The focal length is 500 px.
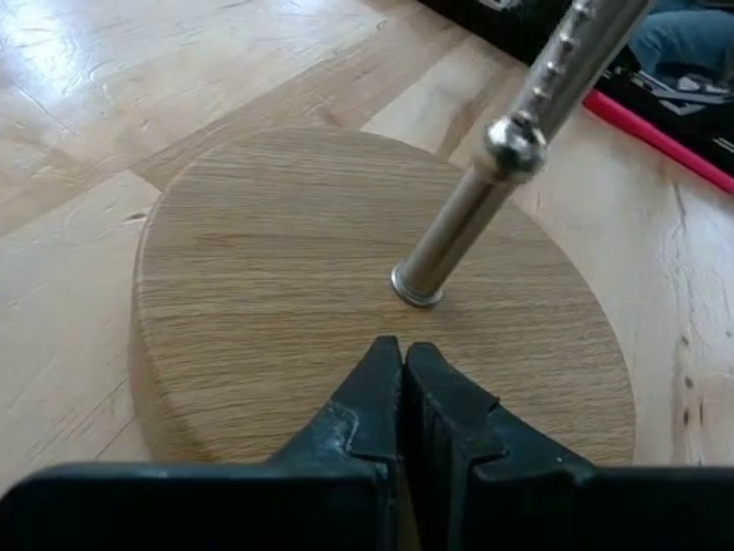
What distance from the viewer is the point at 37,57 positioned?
0.431 feet

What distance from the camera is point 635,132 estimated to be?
0.228m

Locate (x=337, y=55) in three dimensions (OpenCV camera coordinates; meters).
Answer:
(-0.011, -0.081, 0.183)

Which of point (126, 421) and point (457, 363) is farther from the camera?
point (457, 363)

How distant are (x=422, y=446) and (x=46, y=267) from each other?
0.268ft

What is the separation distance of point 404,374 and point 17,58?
0.430 feet

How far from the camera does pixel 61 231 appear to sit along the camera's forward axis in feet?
0.341

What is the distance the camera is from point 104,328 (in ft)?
0.316

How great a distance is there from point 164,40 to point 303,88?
1.79 inches

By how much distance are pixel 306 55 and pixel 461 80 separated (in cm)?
6.7

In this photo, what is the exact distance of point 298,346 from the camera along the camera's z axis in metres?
0.104

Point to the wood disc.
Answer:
(277, 260)

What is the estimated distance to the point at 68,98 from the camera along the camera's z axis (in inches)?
4.97

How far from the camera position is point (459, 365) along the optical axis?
0.378 ft

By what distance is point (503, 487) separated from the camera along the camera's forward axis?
0.163ft

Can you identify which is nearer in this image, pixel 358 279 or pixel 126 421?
pixel 126 421

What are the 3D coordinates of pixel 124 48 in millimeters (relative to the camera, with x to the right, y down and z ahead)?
(-72, -68, 145)

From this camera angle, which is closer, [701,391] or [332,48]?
[701,391]
